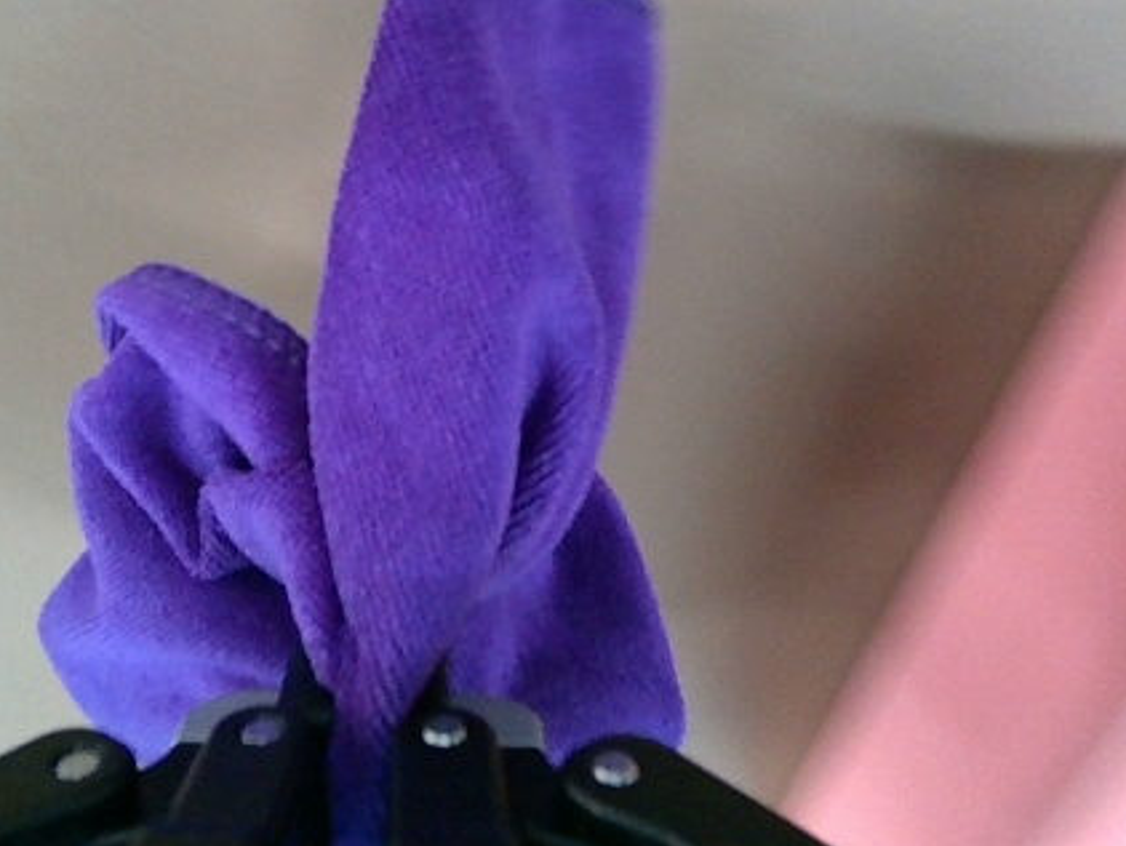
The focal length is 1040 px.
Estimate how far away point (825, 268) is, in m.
0.288
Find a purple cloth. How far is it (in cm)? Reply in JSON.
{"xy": [377, 495], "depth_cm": 13.1}
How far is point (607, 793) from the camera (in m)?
0.105
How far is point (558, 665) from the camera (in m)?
0.151
